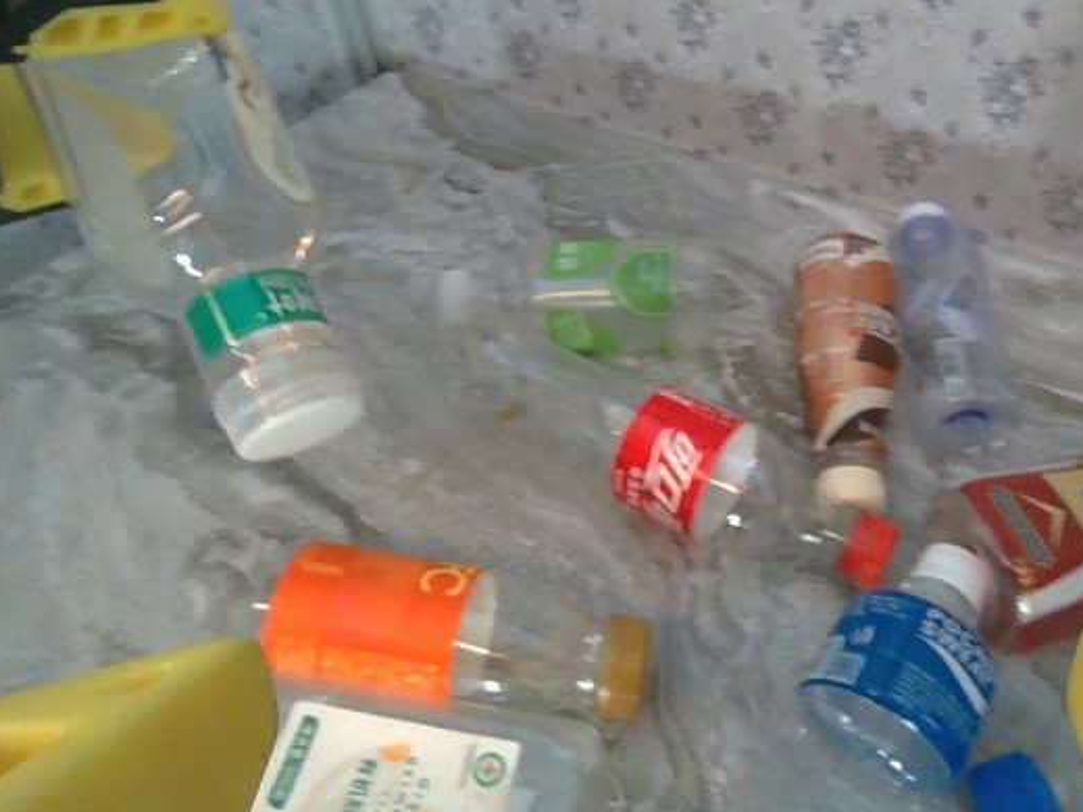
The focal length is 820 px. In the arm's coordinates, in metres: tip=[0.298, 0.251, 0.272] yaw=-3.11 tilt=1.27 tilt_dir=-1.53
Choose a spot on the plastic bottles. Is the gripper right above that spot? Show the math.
Plastic bottles: at (682, 467)
Going straight down, the gripper lands: below the image
Gap right in the image ~ -0.001 m
Gap up in the image ~ 0.190 m
Image right, in the arm's axes = (cos(yaw), sin(yaw)) = (cos(-3.11), sin(-3.11)) = (-1.000, -0.032)
Image up, in the arm's axes = (-sin(yaw), cos(yaw)) = (0.032, -1.000)
Move = gap right * image right + gap up * image up = -0.001 * (-1.000, -0.032) + 0.190 * (0.032, -1.000) = (0.007, -0.190) m
Goal = tip + move = (0.298, 0.251) + (0.007, -0.190) = (0.305, 0.061) m
Length of the move = sqrt(0.007**2 + (-0.190)**2) = 0.190 m
Lined up (within 0.02 m)? 0.190 >= 0.02, so no
